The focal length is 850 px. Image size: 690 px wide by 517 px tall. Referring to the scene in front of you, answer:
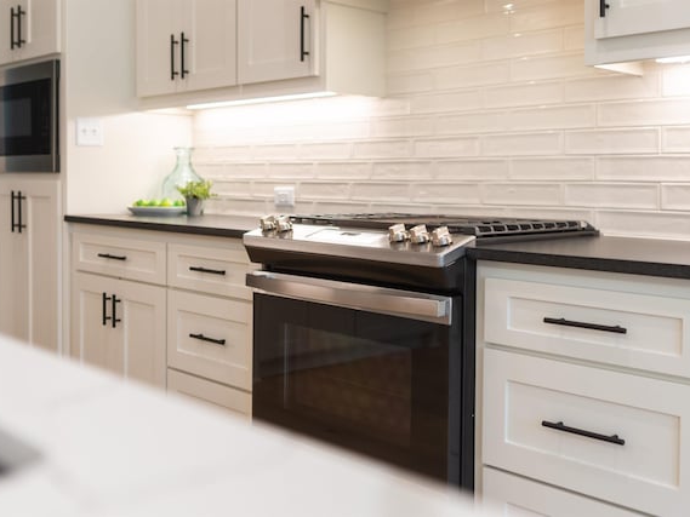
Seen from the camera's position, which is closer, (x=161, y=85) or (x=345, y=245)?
(x=345, y=245)

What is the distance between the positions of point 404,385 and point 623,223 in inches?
33.6

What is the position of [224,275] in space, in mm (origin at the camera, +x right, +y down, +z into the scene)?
(-396, 56, 2809)

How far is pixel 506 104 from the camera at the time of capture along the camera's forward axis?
275cm

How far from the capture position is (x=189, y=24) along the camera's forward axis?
11.3ft

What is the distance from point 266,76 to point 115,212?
115 centimetres

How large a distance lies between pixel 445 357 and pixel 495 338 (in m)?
0.13

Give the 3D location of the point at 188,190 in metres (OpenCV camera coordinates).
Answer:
(-0.68, -0.29, 3.67)

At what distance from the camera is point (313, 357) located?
236 cm

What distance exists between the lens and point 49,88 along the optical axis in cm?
374

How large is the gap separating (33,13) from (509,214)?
7.87 feet

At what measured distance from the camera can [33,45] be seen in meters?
3.80

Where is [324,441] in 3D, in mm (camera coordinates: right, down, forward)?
(-57, 501, 2335)

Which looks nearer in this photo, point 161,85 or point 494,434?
point 494,434

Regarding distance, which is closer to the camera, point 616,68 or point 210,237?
point 616,68

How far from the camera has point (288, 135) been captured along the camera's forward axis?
3542 millimetres

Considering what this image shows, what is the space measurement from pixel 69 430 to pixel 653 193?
2.11 meters

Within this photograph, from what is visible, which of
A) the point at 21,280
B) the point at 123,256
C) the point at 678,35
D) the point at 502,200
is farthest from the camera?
the point at 21,280

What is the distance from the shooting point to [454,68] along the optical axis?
2893 millimetres

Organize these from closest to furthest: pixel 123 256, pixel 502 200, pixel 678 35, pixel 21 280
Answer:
pixel 678 35
pixel 502 200
pixel 123 256
pixel 21 280

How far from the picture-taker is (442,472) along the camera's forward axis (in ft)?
6.73

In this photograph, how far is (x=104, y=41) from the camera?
3.79 metres

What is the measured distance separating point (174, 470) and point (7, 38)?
3935mm
